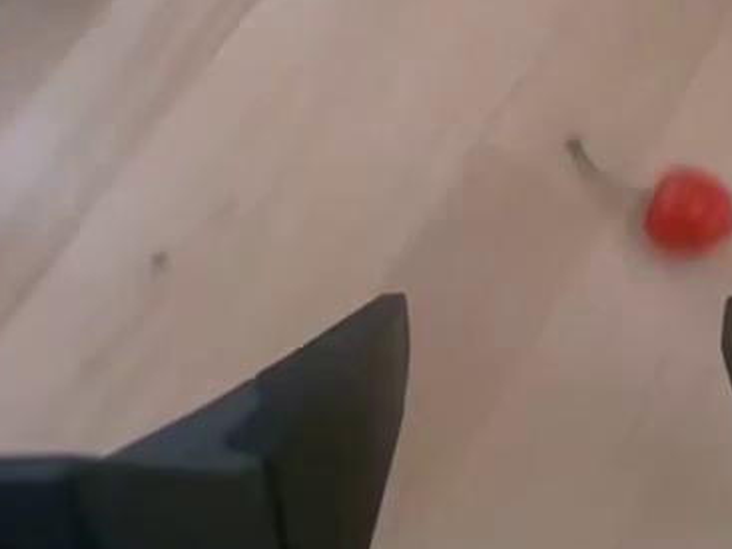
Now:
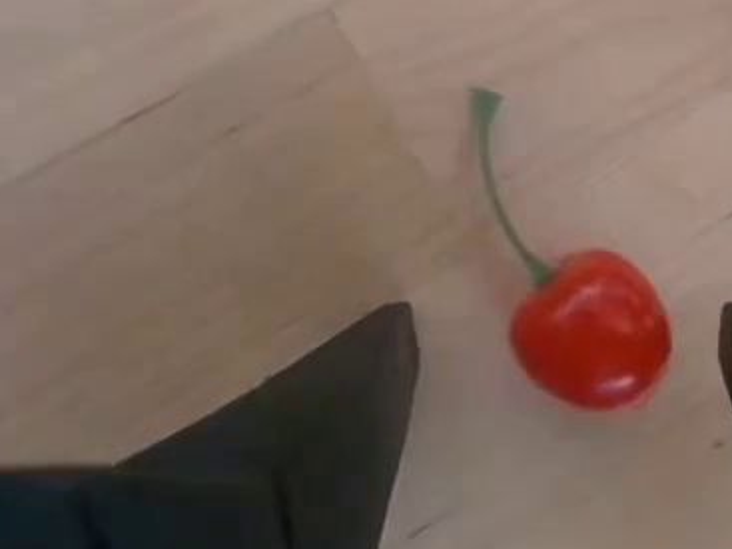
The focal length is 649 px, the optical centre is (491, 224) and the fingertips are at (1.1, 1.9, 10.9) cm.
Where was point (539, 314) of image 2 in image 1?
[655, 209]
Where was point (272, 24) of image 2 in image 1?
[461, 161]
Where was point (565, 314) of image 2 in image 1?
[670, 203]
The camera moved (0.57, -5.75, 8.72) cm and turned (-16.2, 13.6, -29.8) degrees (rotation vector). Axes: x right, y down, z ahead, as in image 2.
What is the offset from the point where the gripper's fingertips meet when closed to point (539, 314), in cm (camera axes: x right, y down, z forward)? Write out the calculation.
Match in image 1: (655, 209)
Lens distortion: small
With the camera's turn undone = (655, 209) rotated by (16.2, -13.6, 29.8) degrees = (539, 76)
Shift in y = 76 - 314 = -238 px
Pixels from centre = 76 - 224 = -148 px
Depth = (focal length × move down - pixels from centre × move ahead) / shift = (649 × (-5.75) - (-148) × 8.72) / (-238) = (-3731.75 - (-1290.56)) / (-238) = -2441.19 / (-238) = 10.3 cm
Right of the camera = (x - centre x) × depth / focal length = (539 - 491) × 10.3 / 649 = 0.8 cm
Down from the camera = (y - centre y) × depth / focal length = (314 - 224) × 10.3 / 649 = 1.4 cm
From the fingertips = (right, down, depth) - fingertips = (0.8, 1.4, 10.3) - (1.1, 1.9, 10.9) = (-0.3, -0.5, -0.6) cm
Between the fingers? yes
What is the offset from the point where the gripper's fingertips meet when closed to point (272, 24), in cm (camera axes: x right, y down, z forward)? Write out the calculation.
Match in image 1: (461, 161)
Lens distortion: small
With the camera's turn undone = (461, 161) rotated by (16.2, -13.6, 29.8) degrees = (391, -82)
Shift in x = 391 - 272 = 119 px
Pixels from centre = 391 - 491 = -100 px
Depth = (focal length × move right - pixels from centre × move ahead) / shift = (649 × 0.57 - (-100) × 8.72) / 119 = (369.93 - (-872)) / 119 = 1241.93 / 119 = 10.4 cm
Right of the camera = (x - centre x) × depth / focal length = (272 - 491) × 10.4 / 649 = -3.5 cm
Down from the camera = (y - centre y) × depth / focal length = (24 - 224) × 10.4 / 649 = -3.2 cm
From the fingertips = (right, down, depth) - fingertips = (-3.5, -3.2, 10.4) - (1.1, 1.9, 10.9) = (-4.6, -5.1, -0.5) cm
Between the fingers? no
